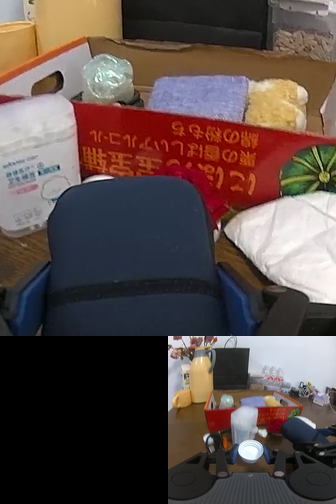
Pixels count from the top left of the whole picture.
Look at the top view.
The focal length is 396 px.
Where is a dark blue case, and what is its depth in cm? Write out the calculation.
Location: (134, 260)
Edge pixels: (48, 281), (218, 276)
Span in the image = sqrt((218 - 48)^2 + (281 - 276)^2) = 170 px
True span: about 5.2 cm
Depth = focal length * true span / span in the image = 396 * 5.2 / 170 = 12.1 cm
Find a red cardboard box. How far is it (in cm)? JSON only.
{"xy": [240, 154], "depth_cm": 26.1}
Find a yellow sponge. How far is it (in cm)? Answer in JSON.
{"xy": [277, 106], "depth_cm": 32.3}
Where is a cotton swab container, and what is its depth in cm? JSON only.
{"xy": [27, 154], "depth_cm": 23.7}
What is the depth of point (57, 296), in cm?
11.3
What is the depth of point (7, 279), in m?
0.229
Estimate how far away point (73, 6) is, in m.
0.541
